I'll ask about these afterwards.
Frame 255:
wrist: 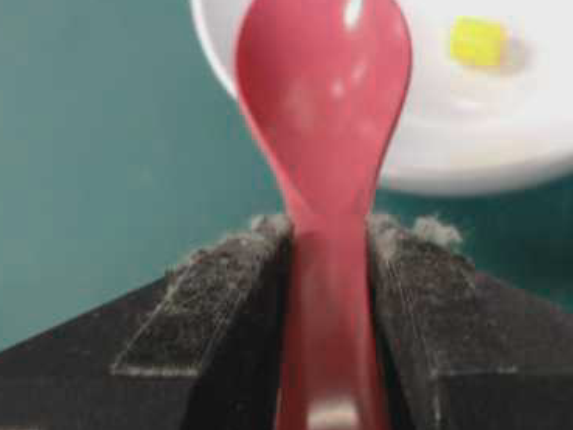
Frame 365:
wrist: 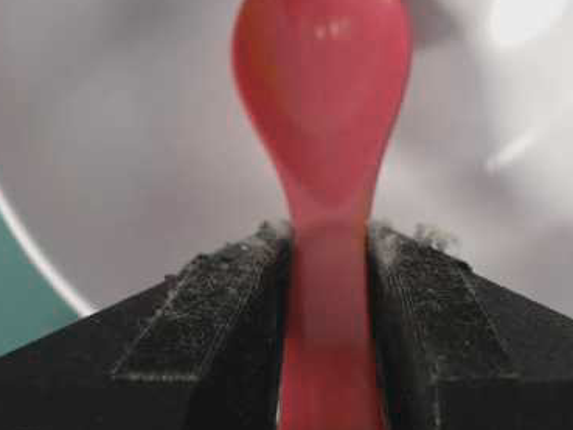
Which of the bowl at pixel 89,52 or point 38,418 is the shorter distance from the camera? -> point 38,418
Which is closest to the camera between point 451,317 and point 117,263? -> point 451,317
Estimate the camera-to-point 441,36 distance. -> about 8.9 inches
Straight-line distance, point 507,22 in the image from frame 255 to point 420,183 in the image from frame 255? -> about 3.8 inches
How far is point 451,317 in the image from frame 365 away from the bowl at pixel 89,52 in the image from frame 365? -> about 5.0 inches
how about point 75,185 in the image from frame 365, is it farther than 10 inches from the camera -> no
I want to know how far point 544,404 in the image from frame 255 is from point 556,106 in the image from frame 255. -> about 9.1 inches
